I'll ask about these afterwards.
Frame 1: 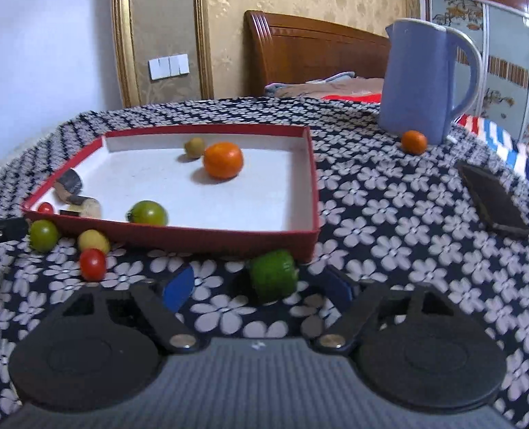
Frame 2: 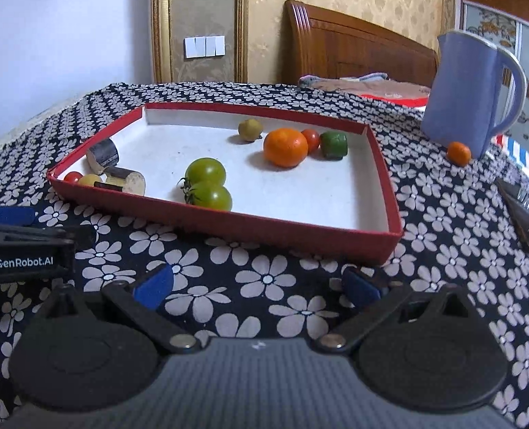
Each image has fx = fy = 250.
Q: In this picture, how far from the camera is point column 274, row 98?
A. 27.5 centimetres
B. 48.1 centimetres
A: B
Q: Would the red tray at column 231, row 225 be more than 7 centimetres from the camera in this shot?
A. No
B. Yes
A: B
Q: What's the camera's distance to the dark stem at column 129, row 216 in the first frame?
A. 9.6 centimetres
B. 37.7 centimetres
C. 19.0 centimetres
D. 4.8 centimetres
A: C
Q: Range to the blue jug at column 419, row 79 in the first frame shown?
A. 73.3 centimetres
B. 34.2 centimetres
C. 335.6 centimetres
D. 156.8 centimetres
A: B
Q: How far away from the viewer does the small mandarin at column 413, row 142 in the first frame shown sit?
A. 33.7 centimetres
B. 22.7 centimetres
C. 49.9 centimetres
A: A
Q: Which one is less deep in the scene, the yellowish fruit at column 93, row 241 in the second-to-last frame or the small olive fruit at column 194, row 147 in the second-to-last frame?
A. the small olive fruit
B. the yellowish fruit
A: B
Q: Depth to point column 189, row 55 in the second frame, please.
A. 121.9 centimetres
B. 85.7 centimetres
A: B
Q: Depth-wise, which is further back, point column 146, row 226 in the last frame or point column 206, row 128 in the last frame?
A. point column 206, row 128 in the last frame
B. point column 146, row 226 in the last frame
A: A
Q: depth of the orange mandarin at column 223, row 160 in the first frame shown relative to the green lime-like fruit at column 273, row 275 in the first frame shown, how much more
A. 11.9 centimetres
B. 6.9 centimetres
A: A
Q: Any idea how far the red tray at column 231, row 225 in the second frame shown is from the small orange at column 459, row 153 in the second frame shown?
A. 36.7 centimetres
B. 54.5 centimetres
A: A
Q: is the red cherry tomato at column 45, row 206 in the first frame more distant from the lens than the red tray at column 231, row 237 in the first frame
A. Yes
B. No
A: A
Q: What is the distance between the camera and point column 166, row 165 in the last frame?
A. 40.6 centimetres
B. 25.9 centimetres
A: B
